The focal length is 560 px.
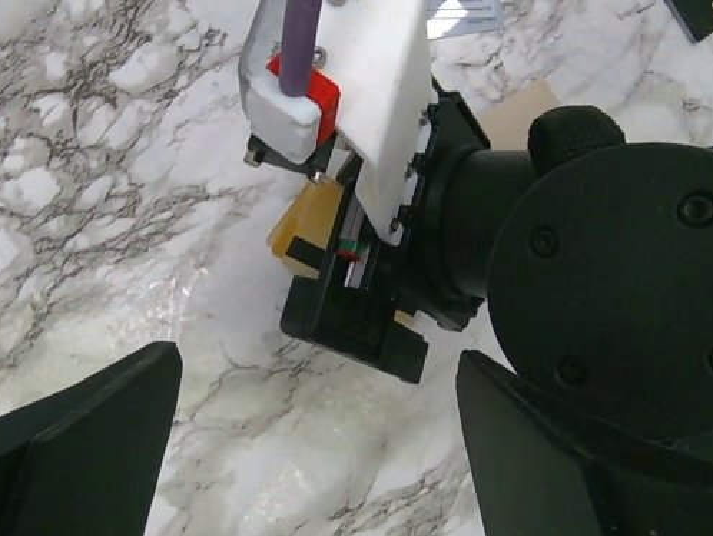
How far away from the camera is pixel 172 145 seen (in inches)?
12.54

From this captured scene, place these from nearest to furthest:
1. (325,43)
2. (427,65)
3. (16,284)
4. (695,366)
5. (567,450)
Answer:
(567,450) → (695,366) → (325,43) → (427,65) → (16,284)

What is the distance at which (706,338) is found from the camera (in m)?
0.10

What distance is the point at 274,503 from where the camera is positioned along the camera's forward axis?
32.7 cm

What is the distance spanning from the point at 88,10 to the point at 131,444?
0.939 feet

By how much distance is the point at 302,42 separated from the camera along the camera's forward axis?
131mm

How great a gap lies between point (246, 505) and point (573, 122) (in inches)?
10.97

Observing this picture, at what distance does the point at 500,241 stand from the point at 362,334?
0.319 feet

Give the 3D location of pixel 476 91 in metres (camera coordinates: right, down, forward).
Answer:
(0.073, -0.108, 0.349)

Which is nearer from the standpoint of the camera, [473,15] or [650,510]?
[650,510]

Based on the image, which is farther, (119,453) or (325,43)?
(325,43)

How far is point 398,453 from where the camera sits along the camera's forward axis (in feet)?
1.12

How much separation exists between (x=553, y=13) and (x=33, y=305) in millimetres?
355

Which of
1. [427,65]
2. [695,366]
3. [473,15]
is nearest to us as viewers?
[695,366]

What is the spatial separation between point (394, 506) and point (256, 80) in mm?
280

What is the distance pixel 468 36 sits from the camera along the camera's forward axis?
1.142 feet

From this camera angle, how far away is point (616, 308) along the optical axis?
10.9cm

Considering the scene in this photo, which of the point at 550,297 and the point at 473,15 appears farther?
the point at 473,15

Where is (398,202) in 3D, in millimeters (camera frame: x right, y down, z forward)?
(14, -22, 192)

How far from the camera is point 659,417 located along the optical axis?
10.7cm

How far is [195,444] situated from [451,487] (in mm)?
159

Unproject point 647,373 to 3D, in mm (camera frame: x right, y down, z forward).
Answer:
(56, 20, 107)

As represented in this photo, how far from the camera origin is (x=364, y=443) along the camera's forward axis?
337 mm
